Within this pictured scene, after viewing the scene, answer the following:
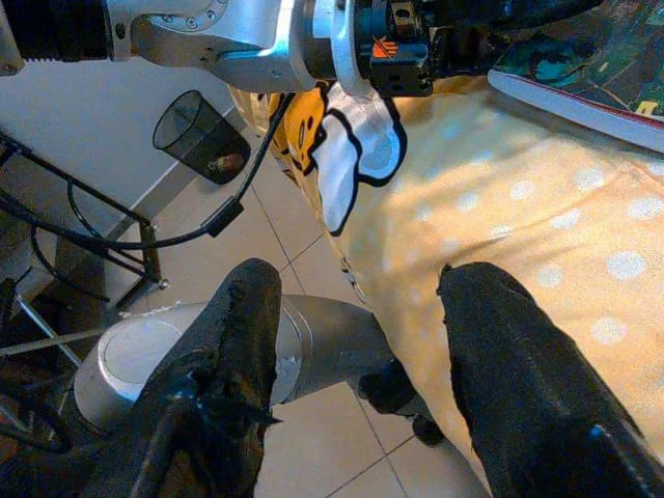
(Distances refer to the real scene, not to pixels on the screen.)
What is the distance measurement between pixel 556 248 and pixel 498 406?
12.1 cm

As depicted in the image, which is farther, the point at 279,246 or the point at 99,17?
the point at 279,246

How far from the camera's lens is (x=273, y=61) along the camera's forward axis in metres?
0.224

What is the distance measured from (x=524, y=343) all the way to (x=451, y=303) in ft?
0.090

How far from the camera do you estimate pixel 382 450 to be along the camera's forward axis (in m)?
0.836

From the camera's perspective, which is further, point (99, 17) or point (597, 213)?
point (99, 17)

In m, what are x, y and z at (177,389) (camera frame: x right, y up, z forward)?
(-0.022, -0.020, 0.060)

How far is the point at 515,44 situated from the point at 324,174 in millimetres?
155

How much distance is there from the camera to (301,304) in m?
0.387

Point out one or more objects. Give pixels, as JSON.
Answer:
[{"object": "dark bin", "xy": [202, 134]}]

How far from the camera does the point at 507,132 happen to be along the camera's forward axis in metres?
0.203

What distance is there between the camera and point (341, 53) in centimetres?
21.5

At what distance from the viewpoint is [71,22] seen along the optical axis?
203 mm

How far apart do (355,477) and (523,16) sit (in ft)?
2.859

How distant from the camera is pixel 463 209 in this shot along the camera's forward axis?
206mm

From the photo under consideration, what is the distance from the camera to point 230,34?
215 mm

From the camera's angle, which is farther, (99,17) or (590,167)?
(99,17)

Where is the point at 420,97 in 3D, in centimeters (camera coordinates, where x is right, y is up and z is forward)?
(5.3, 8.6, 24.0)
